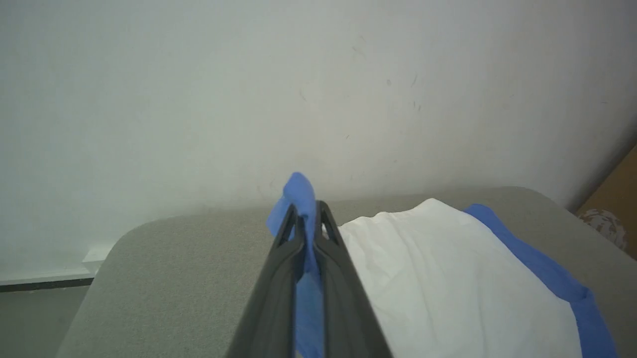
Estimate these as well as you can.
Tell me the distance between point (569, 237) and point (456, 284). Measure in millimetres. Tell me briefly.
Measured point to point, point (569, 237) and point (456, 284) are 361 millimetres apart.

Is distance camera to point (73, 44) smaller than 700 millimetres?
yes

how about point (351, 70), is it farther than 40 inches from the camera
no

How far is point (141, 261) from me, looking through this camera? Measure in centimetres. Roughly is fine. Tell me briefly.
Seen from the camera, point (141, 261) lies at a depth of 44 centimetres.

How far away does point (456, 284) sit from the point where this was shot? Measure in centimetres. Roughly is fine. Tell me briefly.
Point (456, 284) is at a depth of 39 centimetres.

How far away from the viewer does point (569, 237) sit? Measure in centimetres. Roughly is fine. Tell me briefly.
Point (569, 237) has a depth from the camera of 52 centimetres.

